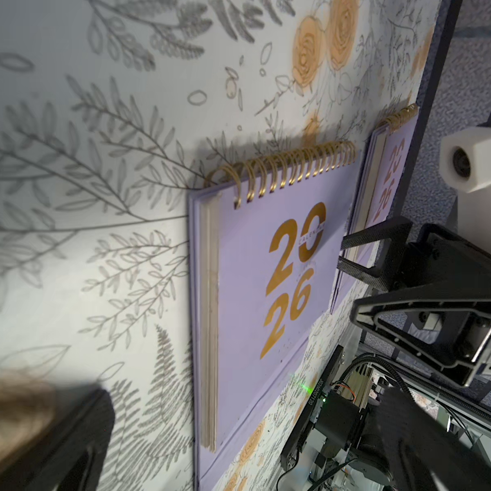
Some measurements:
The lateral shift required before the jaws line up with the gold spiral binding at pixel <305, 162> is 0.034 m to the right.
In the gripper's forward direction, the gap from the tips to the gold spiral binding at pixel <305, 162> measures 0.089 m.
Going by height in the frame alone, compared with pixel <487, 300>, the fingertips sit lower.
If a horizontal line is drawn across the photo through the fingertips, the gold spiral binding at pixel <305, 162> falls above it.
